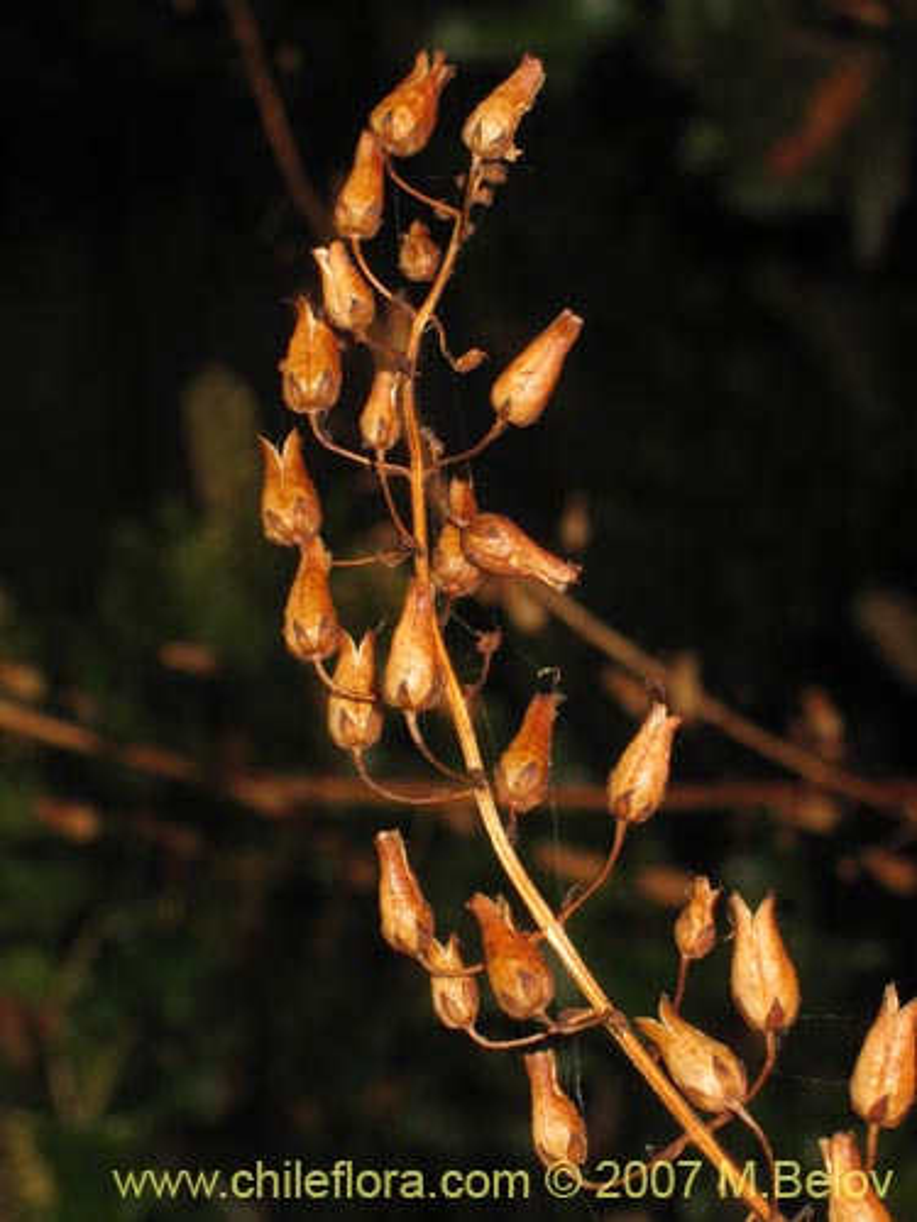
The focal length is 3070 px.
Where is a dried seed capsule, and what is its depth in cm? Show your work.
Pixel: (761, 969)
Endpoints: (737, 893), (773, 1030)
Size in the image = √((773 − 737)² + (1030 − 893)²) = 142 px
True size ≈ 1.1 cm
Depth = focal length × true size / size in the image = 3070 × 1.1 / 142 = 23.8 cm
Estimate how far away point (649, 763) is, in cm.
24.3
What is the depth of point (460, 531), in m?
0.237
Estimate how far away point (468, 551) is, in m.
0.235
